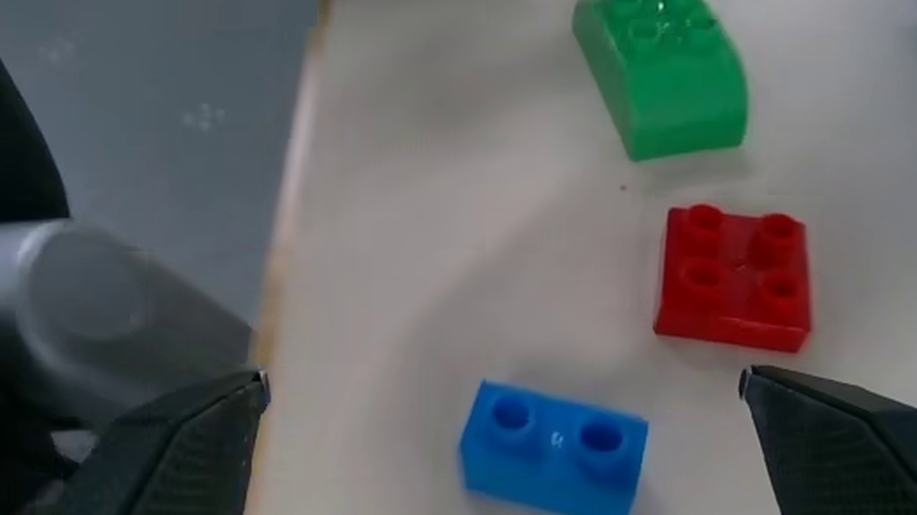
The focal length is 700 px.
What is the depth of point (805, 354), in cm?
17.0
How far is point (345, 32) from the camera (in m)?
0.246
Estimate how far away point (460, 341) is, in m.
0.177
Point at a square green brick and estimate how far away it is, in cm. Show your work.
Position in the image: (664, 62)
Opposite edges: (604, 96), (729, 40)
Span in the image = sqrt((729 - 604)^2 + (96 - 40)^2) = 137 px
Real span: about 3.8 cm
Distance from the camera = focal length * real span / span in the image = 700 * 3.8 / 137 = 19.4 cm
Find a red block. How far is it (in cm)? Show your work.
Position in the image: (734, 269)
Opposite edges: (664, 267), (809, 286)
Span in the image = sqrt((809 - 664)^2 + (286 - 267)^2) = 146 px
Real span: about 3.4 cm
Distance from the camera = focal length * real span / span in the image = 700 * 3.4 / 146 = 16.3 cm
